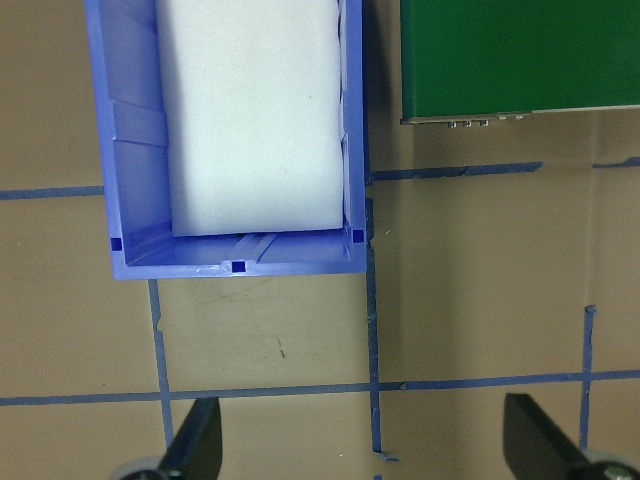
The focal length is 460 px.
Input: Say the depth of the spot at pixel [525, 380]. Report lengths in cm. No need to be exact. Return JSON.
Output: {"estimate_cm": 52}
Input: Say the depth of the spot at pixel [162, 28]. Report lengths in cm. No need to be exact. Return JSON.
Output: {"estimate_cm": 43}
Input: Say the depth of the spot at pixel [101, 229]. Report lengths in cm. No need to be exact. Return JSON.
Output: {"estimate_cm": 50}
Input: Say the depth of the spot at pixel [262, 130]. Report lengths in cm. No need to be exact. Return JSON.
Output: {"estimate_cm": 45}
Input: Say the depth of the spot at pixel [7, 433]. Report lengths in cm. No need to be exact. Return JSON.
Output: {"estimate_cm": 55}
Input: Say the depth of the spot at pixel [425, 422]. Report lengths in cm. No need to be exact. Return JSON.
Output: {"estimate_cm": 53}
